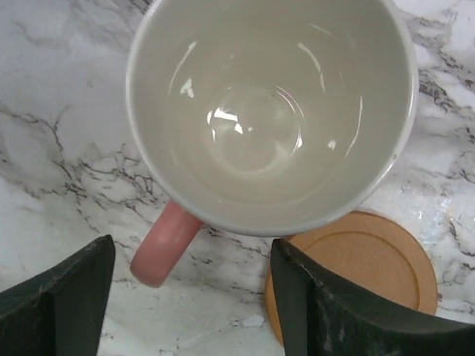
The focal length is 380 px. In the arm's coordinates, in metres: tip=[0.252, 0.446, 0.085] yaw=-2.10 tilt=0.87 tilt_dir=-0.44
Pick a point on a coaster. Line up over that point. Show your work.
Coaster: at (363, 247)
Spot straight below the gripper: (208, 233)
Offset right in the picture ~ 0.082 m
Offset up in the picture ~ -0.006 m
Picture right, in the arm's axes = (cos(yaw), sin(yaw)) = (cos(-2.10), sin(-2.10)) = (-0.505, -0.863)
Picture up, in the arm's axes = (-sin(yaw), cos(yaw)) = (0.863, -0.505)
Move = offset right * picture right + offset up * picture up = 0.082 * (-0.505, -0.863) + (-0.006) * (0.863, -0.505) = (-0.047, -0.068) m
Goal = tip + move = (0.252, 0.446) + (-0.047, -0.068) = (0.205, 0.378) m
Length of the move = sqrt((-0.047)**2 + (-0.068)**2) = 0.083 m
Already lined up (within 0.02 m)? 0.083 >= 0.02, so no
